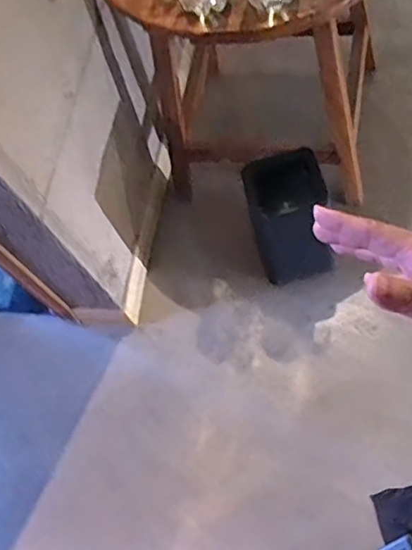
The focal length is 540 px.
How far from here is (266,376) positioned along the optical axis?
160.9 centimetres

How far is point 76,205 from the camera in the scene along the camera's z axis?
1.530m

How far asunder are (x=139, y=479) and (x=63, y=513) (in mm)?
226

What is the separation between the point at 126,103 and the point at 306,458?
1196 millimetres

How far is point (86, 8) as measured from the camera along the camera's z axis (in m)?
1.622

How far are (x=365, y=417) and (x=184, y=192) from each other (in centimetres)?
96.9

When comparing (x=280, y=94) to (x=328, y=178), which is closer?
(x=328, y=178)

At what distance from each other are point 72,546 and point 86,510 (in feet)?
0.329

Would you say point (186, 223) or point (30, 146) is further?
point (186, 223)

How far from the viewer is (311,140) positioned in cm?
214.5

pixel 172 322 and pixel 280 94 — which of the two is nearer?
pixel 172 322

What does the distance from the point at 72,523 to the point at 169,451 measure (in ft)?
1.070

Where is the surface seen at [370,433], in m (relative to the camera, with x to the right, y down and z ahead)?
(0.465, 0.447, 1.441)

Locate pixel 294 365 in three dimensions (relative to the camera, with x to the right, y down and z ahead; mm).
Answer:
(263, 267, 1568)

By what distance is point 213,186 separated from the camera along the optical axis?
1903 millimetres

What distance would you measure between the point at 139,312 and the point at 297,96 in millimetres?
981

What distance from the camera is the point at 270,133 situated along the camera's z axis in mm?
2232

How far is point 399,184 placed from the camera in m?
1.956

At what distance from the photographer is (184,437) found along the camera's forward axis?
1572mm

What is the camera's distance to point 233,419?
158.0 cm

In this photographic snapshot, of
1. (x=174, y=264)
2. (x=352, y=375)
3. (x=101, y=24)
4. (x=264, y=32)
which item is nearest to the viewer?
(x=264, y=32)

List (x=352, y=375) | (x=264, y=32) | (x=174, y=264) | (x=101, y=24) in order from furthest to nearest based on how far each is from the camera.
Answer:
1. (x=174, y=264)
2. (x=101, y=24)
3. (x=352, y=375)
4. (x=264, y=32)

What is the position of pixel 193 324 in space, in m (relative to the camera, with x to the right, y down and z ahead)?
(-0.037, 0.166, 1.788)
